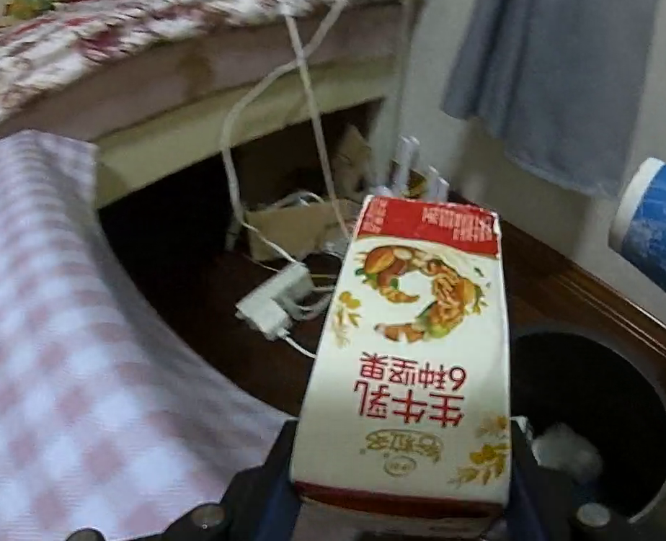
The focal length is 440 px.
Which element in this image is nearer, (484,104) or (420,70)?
(484,104)

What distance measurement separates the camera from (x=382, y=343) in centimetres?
11.5

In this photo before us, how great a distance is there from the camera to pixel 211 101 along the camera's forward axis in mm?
596

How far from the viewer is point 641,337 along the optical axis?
68.6 cm

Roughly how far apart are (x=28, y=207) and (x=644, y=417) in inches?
23.89

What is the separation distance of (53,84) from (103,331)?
15.84 inches

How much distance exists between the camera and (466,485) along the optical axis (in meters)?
0.08

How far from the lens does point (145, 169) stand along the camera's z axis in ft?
1.91

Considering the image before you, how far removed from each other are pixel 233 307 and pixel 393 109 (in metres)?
0.53

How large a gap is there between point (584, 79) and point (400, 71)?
478 mm

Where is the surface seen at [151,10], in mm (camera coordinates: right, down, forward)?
(-240, -331, 455)

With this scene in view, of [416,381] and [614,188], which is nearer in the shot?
[416,381]

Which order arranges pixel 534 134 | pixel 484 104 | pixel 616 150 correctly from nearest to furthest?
pixel 616 150 < pixel 534 134 < pixel 484 104

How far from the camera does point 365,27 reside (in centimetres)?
70.1

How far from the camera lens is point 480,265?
0.442 feet

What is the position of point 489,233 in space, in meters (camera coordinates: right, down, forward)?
(0.054, -0.014, 0.145)

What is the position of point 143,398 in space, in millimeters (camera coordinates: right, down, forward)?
(-72, 46, 150)

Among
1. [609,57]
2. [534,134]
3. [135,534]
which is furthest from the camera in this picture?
[534,134]

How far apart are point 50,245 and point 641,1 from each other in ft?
1.99

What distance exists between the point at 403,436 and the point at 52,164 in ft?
1.35

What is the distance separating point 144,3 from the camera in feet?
1.58

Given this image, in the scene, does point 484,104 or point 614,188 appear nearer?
point 614,188

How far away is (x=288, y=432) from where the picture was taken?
10.2 centimetres
